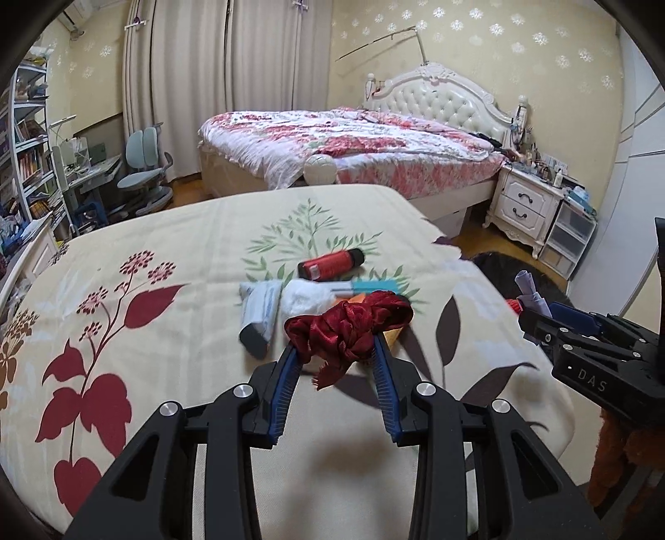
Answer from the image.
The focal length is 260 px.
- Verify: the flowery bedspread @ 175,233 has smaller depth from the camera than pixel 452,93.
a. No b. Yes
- b
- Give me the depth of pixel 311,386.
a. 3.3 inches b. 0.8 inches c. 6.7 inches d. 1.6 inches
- c
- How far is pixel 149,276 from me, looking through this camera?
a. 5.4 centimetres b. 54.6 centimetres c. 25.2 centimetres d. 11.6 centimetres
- c
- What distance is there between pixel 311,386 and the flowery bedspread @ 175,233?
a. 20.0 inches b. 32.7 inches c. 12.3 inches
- c
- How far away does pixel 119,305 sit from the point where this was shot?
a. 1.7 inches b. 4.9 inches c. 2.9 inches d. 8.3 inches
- d
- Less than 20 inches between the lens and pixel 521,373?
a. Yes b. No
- a
